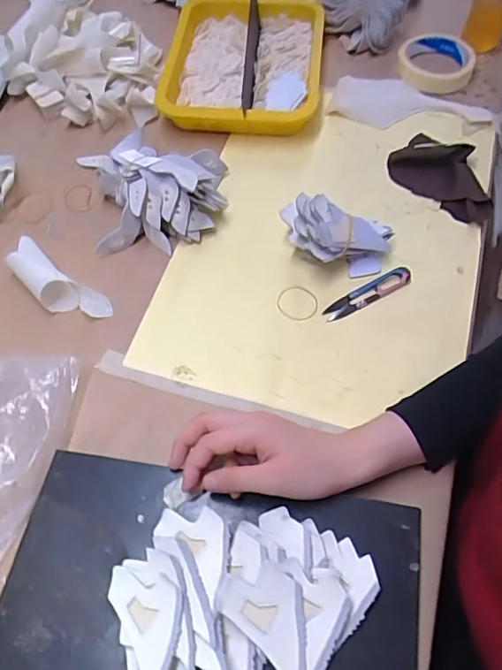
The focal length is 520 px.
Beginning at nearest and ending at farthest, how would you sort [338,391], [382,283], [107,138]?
[338,391]
[382,283]
[107,138]

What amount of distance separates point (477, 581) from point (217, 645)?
0.177 m

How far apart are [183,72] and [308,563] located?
24.43 inches

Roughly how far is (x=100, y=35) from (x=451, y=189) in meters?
0.495

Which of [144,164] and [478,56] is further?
[478,56]

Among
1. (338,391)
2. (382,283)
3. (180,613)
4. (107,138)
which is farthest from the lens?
(107,138)

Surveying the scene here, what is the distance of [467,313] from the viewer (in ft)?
1.683

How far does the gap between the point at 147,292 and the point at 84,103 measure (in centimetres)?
28.7

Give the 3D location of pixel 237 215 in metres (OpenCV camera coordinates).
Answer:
(-0.015, -0.135, 0.587)

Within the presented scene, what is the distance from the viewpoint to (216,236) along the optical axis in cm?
57.6

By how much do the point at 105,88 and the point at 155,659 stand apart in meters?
0.669

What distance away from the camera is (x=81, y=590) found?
0.388 metres

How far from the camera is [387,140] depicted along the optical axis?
2.084ft

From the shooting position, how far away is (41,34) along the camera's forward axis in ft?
2.222

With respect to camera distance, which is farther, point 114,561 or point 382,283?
point 382,283

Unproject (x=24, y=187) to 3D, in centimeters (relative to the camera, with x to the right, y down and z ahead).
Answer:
(-27.0, -17.5, 61.9)

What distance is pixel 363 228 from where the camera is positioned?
1.751ft

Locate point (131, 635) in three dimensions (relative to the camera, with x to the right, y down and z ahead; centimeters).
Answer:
(-8.5, 21.2, 36.7)

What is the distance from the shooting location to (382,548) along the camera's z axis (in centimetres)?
39.0

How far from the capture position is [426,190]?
59.4cm

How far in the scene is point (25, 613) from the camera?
384 millimetres

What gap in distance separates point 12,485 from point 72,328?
16.0cm
